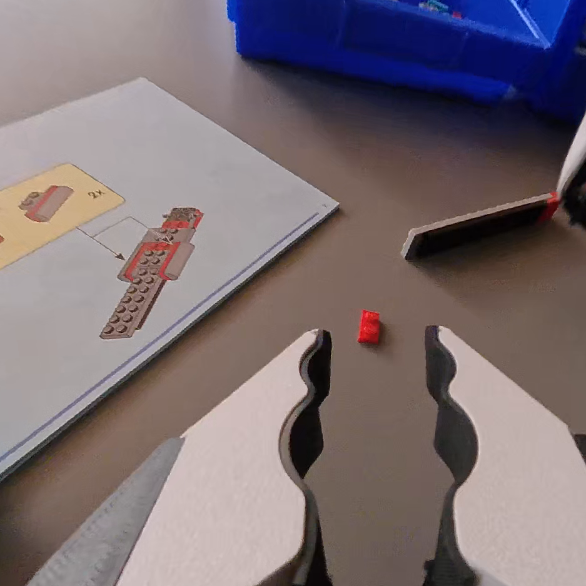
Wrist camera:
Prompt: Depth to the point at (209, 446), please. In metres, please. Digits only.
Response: 0.093

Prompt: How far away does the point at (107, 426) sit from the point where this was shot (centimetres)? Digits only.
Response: 17.4

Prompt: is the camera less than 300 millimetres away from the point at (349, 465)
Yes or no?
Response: Yes.

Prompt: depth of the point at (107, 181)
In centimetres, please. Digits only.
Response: 25.4

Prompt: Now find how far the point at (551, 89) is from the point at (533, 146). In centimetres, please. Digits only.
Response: 3.9

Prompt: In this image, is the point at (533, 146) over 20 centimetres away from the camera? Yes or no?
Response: Yes.

